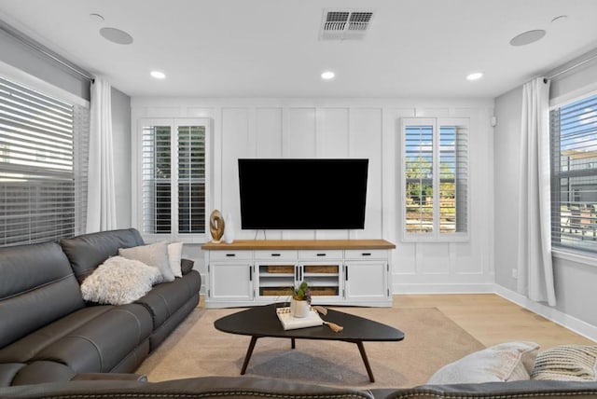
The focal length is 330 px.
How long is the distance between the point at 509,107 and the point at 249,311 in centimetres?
402

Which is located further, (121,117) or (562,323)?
(121,117)

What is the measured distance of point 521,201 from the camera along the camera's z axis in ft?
12.5

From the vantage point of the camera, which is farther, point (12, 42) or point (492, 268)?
point (492, 268)

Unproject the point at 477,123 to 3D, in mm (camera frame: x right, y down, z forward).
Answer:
(2445, -1040, 4535)

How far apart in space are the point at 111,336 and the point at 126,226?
8.58 ft

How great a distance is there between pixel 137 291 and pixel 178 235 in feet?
5.99

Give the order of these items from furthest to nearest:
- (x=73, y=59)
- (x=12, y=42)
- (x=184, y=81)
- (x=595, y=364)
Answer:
1. (x=184, y=81)
2. (x=73, y=59)
3. (x=12, y=42)
4. (x=595, y=364)

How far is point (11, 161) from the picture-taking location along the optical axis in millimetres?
2729

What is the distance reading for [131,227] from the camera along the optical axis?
4488mm

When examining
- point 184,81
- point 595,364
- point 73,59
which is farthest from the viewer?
point 184,81

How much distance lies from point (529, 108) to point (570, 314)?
2.19m

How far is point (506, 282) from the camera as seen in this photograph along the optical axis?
14.1 ft

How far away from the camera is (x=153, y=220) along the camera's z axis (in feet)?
14.8

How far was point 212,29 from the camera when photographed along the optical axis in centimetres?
270

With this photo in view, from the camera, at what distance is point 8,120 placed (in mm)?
2703

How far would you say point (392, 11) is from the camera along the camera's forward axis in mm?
2424

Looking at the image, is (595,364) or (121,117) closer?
(595,364)

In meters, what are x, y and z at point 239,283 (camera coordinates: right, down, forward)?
(-0.71, 1.02, 4.00)

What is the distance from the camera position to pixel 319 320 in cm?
237

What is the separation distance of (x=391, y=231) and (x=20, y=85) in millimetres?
4262

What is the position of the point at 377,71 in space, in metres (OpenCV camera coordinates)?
(0.85, -1.38, 3.56)

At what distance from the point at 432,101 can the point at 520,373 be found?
13.9ft
